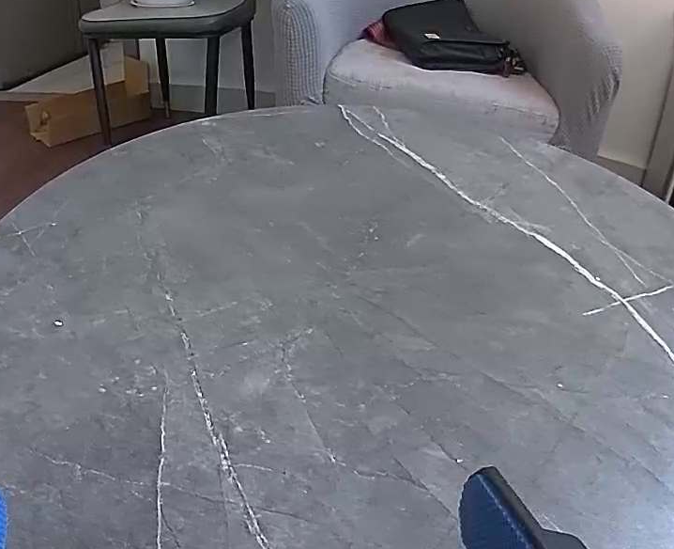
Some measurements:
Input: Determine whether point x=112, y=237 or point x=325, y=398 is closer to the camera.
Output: Point x=325, y=398
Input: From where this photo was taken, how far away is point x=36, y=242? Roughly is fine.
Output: Approx. 27 centimeters
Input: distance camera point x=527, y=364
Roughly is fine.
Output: Approx. 23 centimeters
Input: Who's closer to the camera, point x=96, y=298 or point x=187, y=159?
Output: Point x=96, y=298
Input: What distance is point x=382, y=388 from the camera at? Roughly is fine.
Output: Approx. 21 centimeters
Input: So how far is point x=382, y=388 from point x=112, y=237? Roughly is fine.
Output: Approx. 16 centimeters
